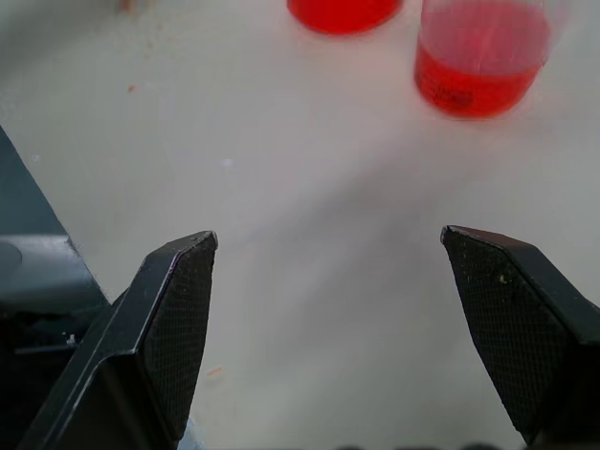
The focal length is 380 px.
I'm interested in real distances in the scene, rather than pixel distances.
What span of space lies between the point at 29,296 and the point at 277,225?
1.077 feet

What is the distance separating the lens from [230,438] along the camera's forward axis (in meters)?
0.145

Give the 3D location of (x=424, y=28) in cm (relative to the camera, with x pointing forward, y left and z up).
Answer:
(20.1, -6.6, 10.5)

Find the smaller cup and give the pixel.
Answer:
[482,56]

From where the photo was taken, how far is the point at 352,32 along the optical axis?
0.251 m

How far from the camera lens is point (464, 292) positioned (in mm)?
91

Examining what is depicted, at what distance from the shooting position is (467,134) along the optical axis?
201 millimetres

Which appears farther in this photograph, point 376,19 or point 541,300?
point 376,19

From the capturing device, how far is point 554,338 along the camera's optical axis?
62mm

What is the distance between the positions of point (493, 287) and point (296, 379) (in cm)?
9.3

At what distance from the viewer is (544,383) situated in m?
0.064

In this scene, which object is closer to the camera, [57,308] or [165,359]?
[165,359]

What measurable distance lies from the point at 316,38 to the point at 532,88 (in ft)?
0.439

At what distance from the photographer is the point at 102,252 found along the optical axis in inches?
7.98

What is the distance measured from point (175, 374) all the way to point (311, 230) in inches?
4.84

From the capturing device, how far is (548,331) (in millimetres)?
63

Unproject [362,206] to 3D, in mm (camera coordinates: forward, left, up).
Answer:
(188, -31, 9)

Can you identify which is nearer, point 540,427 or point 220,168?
point 540,427
